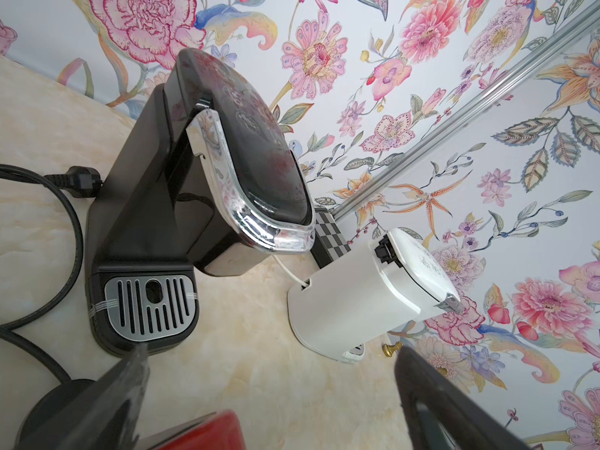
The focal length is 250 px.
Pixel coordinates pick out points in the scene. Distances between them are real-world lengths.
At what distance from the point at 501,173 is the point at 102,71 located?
0.94 meters

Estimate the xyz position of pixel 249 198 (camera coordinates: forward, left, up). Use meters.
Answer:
(0.154, 0.032, 0.015)

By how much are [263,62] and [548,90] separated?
72.9cm

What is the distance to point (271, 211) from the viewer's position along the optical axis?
16.3 centimetres

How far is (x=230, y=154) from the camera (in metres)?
0.15

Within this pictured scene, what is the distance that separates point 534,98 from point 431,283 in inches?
25.93

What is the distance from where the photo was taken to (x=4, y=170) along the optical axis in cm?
23.4

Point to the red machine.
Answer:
(206, 431)

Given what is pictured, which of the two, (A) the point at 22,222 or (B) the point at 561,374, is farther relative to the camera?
(B) the point at 561,374

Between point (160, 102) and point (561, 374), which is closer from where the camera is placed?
point (160, 102)

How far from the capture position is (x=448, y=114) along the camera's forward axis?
0.80 meters

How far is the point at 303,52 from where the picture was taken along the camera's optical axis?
49.6 cm

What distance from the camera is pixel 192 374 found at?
288 mm

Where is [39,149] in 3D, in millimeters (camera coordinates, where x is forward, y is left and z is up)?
(284, 331, 90)

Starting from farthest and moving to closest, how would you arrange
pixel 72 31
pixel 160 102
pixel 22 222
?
pixel 72 31 → pixel 22 222 → pixel 160 102

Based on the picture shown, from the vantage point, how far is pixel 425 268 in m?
0.39

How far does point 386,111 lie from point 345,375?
60.6 cm

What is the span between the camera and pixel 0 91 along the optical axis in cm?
28.2
